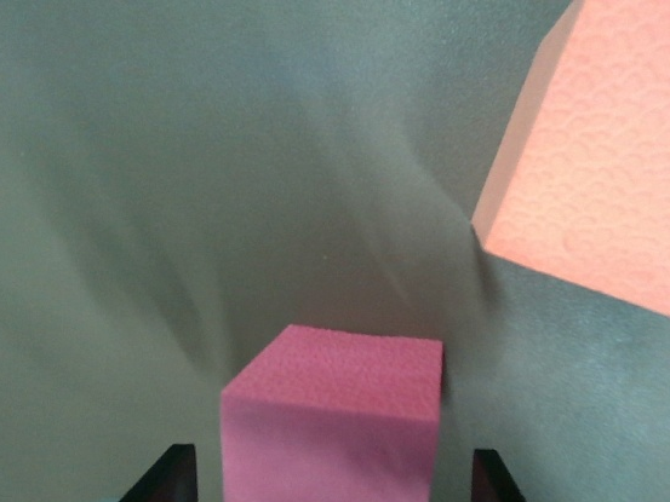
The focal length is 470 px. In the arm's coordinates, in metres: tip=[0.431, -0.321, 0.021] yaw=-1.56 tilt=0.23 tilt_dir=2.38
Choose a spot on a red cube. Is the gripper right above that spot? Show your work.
Red cube: at (332, 466)
Where the gripper would land: (335, 472)
Error right in the image ≈ 0.007 m
Error up in the image ≈ 0.023 m
Image right, in the arm's axes = (cos(yaw), sin(yaw)) = (cos(-1.56), sin(-1.56)) = (0.011, -1.000)
Image up, in the arm's axes = (-sin(yaw), cos(yaw)) = (1.000, 0.011)
Move = error right × image right + error up × image up = 0.007 × (0.011, -1.000) + 0.023 × (1.000, 0.011) = (0.023, -0.007) m
Target = tip + move = (0.431, -0.321) + (0.023, -0.007) = (0.454, -0.328) m
Distance to move = √(0.023² + (-0.007)²) = 0.024 m
Lined up (within 0.02 m)? 0.024 ≥ 0.02, so no
